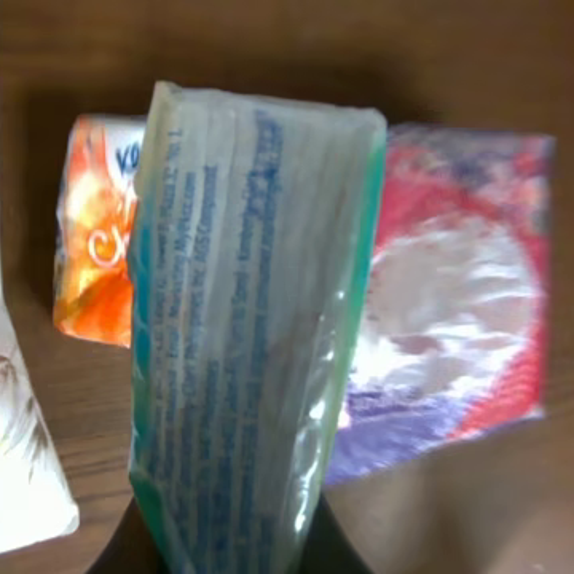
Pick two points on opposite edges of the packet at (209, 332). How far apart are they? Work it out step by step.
True size ≈ 2.6 cm
Edge pixels: (133, 323), (351, 351)
Size in pixels = √((351 − 133)² + (351 − 323)²) = 220 px
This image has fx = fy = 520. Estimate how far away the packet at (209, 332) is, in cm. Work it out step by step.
Distance from the camera = focal length × true size / size in pixels = 520 × 2.6 / 220 = 6.1 cm
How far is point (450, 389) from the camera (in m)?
0.188
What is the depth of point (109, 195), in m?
0.167
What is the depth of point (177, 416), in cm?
6.0
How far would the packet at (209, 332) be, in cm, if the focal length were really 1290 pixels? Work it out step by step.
Distance from the camera = focal length × true size / size in pixels = 1290 × 2.6 / 220 = 15.2 cm
